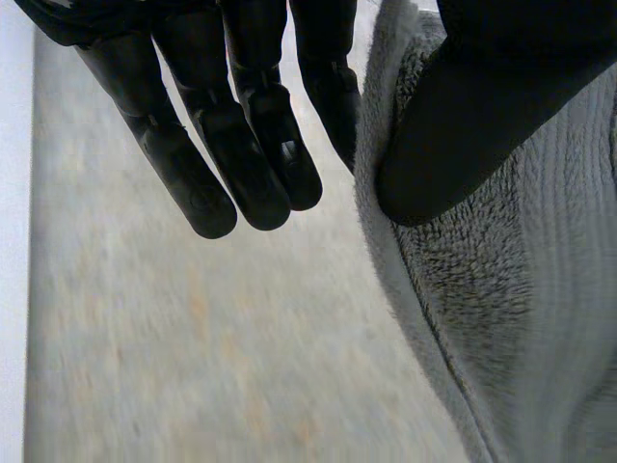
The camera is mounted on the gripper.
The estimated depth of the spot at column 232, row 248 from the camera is 54.7 cm.
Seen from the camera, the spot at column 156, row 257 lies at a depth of 53.8 cm.
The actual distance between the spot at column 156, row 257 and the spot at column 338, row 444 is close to 34.8 cm.
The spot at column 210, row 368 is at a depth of 48.7 cm.
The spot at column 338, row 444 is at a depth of 46.0 cm.
